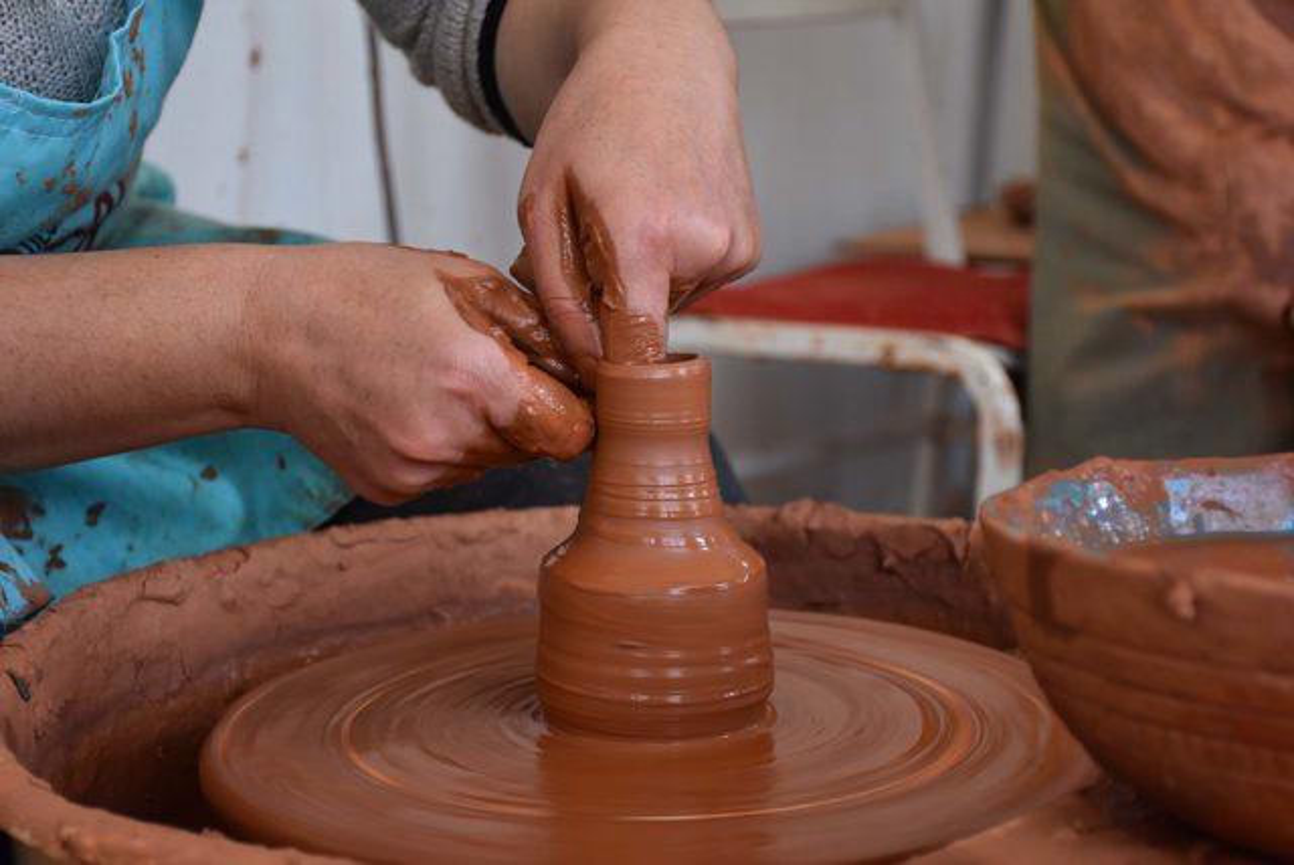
What's the straight distance from the wet clay vessel near [654, 574] over to the red cushion near [886, 298]? (in m) Tell me briefly.
Around 0.96 m.

What distance separates the spot at pixel [666, 65] from the camera? (in m) Answer in a sentence.
The spot at pixel [666, 65] sits about 1.12 m away.

Give me the depth of the spot at pixel [255, 524]. (in m) Tell me briefly.
About 1.25 m from the camera.

Estimate depth: the red cushion. (in m) Tell me briefly.
About 1.94 m from the camera.

From where the camera is, is the wet clay vessel near [654, 574] the more distant one compared to the spot at pixel [98, 522]?
No

Tell me the distance between the camera and the spot at pixel [150, 219]. (in m) Answer in a sentence.
The camera is 1.30 m from the spot at pixel [150, 219].

Can you measure the spot at pixel [98, 522] to the spot at pixel [666, 65]? (in m) Tell me briefly.
Somewhere around 0.32 m.

